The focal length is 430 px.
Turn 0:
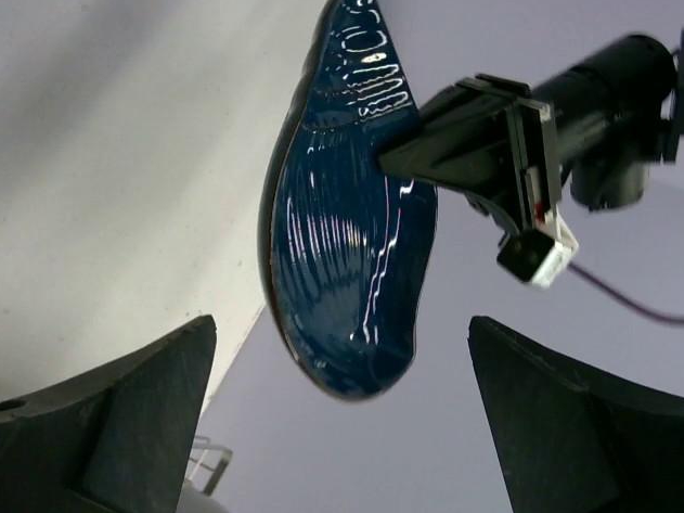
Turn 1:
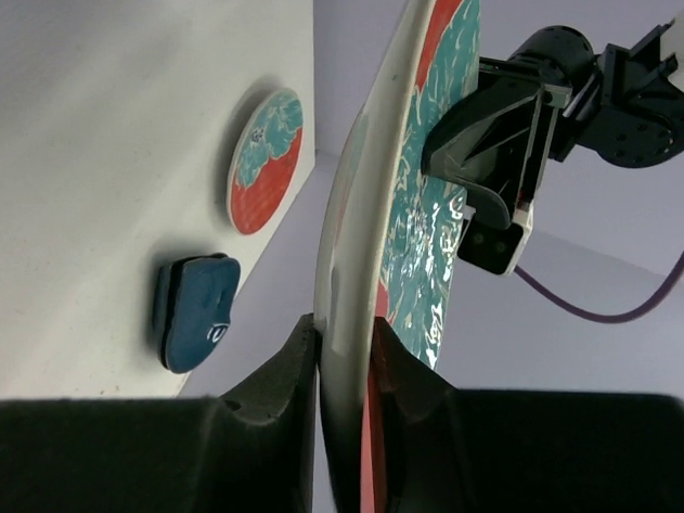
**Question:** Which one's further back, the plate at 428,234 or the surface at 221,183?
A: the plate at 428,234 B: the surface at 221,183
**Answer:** B

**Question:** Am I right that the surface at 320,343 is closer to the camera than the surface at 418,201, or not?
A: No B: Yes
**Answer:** B

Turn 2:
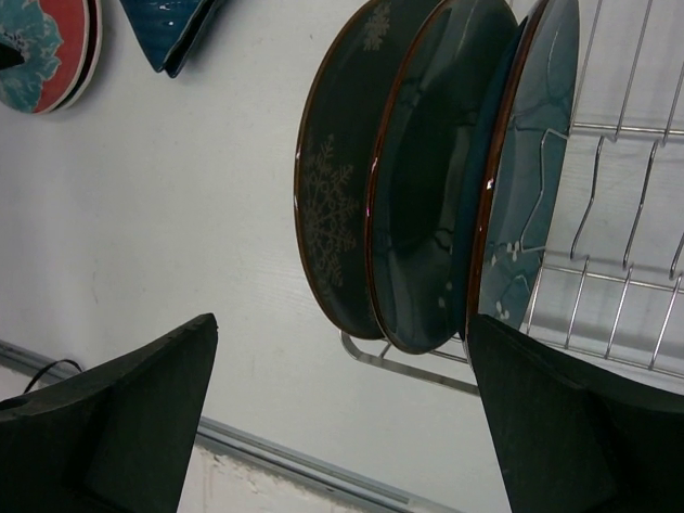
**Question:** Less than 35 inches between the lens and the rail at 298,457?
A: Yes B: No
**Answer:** A

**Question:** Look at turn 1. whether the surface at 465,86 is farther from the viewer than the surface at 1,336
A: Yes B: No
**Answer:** B

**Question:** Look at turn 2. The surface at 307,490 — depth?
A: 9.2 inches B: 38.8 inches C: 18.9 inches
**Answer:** C

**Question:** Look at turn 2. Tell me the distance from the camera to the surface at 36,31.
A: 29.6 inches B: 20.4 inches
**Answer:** B

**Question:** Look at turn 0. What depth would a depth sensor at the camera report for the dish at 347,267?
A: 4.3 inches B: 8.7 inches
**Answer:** B

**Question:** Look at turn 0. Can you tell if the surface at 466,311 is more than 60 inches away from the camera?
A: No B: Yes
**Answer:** A

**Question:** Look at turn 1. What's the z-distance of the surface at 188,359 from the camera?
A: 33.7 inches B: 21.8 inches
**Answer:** B

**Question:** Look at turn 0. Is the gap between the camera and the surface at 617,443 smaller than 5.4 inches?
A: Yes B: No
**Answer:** A

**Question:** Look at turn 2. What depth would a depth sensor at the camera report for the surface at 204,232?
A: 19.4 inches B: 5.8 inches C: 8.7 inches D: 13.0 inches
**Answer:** A

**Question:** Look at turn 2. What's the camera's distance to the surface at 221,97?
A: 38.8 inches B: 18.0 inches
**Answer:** B

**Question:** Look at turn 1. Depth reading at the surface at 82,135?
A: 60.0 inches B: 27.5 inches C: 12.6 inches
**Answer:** C

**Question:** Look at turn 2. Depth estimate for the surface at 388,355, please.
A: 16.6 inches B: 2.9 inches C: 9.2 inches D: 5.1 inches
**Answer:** A

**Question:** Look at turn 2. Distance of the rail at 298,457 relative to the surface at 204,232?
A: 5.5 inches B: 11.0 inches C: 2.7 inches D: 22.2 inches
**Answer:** B

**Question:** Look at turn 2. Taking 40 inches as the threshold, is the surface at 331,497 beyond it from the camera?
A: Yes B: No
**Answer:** B

